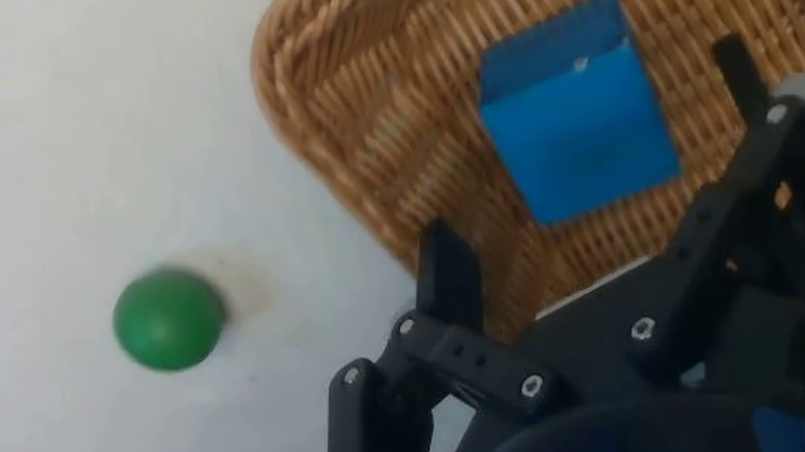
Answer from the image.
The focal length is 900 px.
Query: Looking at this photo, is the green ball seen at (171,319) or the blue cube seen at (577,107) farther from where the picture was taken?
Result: the green ball
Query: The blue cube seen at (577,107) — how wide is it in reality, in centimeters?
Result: 5.1 cm
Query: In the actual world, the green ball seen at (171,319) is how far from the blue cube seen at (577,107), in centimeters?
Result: 19.8 cm
